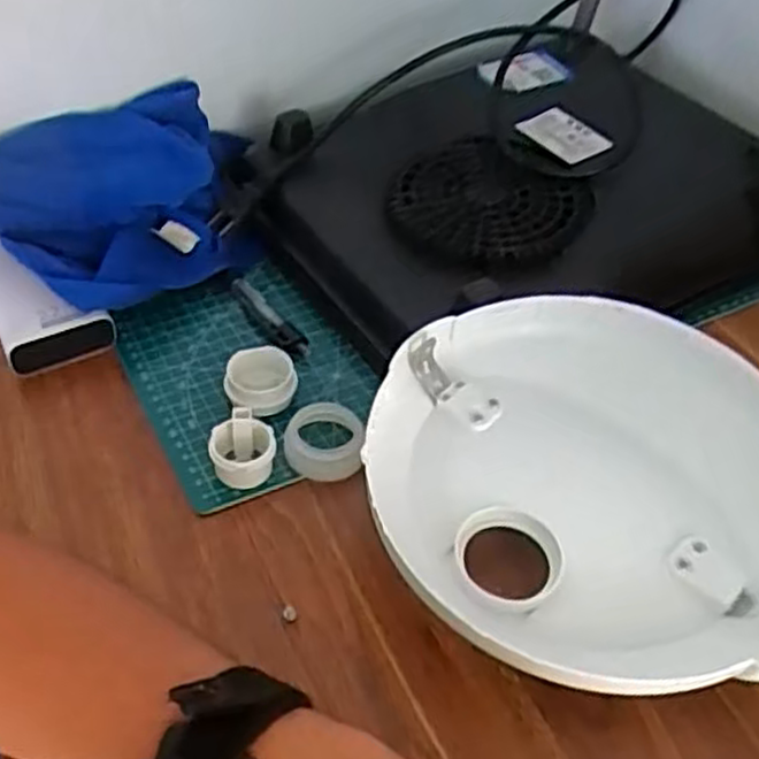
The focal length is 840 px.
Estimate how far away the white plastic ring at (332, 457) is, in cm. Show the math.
Edge pixels: (283, 442), (364, 442)
Physical span ≈ 4.5 cm
Apparent span = 364 - 283 = 81 px
Depth = focal length × physical span / apparent span = 840 × 4.5 / 81 = 46.7 cm
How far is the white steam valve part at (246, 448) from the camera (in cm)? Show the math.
Edge pixels: (241, 407), (241, 490)
Physical span ≈ 4.5 cm
Apparent span = 490 - 407 = 83 px
Depth = focal length × physical span / apparent span = 840 × 4.5 / 83 = 45.5 cm
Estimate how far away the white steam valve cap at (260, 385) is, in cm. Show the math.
Edge pixels: (222, 381), (298, 381)
Physical span ≈ 4.4 cm
Apparent span = 298 - 222 = 76 px
Depth = focal length × physical span / apparent span = 840 × 4.4 / 76 = 48.6 cm
